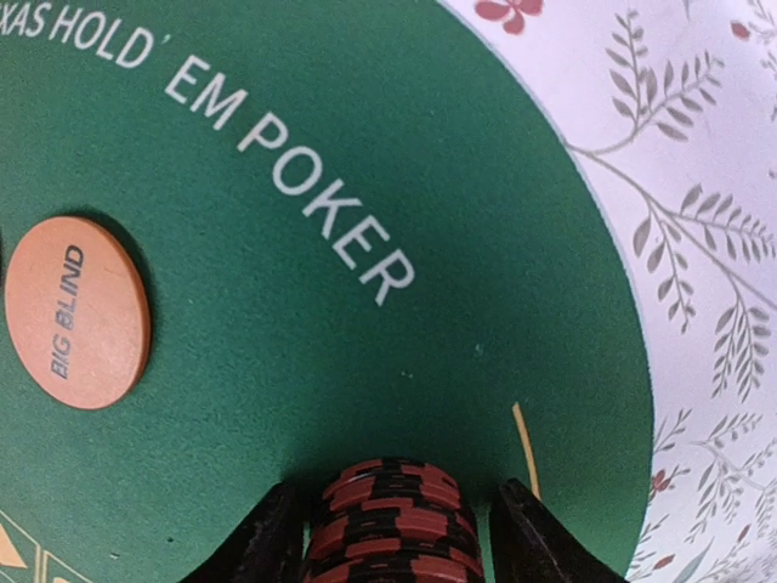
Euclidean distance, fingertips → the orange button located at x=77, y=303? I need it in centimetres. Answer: 9.1
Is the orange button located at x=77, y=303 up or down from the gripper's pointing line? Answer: up
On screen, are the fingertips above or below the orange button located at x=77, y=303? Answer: below
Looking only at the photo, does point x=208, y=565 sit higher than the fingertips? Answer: no
